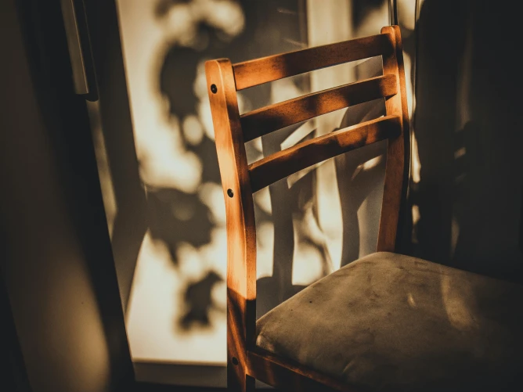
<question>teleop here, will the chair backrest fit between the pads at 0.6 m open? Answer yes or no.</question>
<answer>yes</answer>
